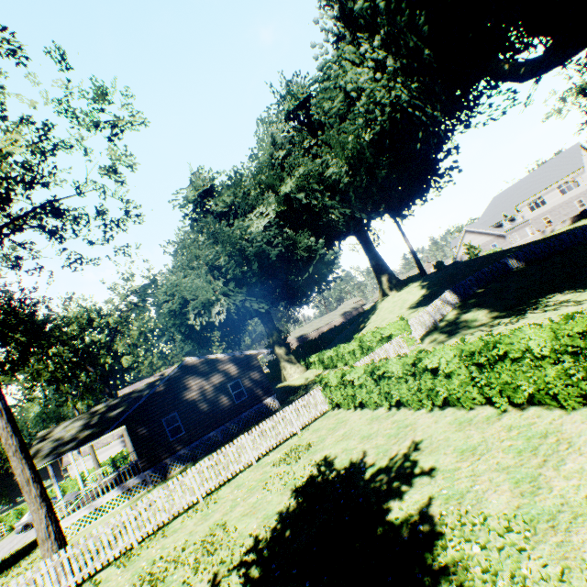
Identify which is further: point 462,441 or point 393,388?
point 393,388

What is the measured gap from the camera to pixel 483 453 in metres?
6.41

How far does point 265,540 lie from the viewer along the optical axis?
7285mm

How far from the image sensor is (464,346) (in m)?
7.88

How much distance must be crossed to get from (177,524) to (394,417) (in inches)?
359

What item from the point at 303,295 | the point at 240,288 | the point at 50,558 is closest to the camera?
the point at 50,558

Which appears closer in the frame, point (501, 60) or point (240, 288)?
point (501, 60)

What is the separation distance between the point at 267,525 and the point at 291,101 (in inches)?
1493

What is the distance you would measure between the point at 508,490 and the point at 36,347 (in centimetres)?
1930

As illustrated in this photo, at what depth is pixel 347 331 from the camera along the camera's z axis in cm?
4650

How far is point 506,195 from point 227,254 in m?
63.3

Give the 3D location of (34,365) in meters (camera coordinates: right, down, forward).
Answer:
(-34.24, 9.51, 38.78)

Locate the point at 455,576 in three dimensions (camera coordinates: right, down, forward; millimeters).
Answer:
(2325, 4063, 4215)

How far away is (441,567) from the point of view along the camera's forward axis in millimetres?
4395

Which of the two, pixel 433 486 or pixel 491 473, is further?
pixel 433 486

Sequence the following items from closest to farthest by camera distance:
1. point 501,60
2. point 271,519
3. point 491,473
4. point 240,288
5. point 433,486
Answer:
point 491,473, point 433,486, point 271,519, point 501,60, point 240,288

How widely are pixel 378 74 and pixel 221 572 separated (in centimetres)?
1949

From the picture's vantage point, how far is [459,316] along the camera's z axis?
66.4ft

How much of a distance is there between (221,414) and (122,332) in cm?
2473

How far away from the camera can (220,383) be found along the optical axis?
22734mm

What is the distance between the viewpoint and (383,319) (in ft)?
103

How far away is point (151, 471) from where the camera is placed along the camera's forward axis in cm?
1936

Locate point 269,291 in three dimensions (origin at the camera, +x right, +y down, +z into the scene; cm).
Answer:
(-247, -23, 2981)
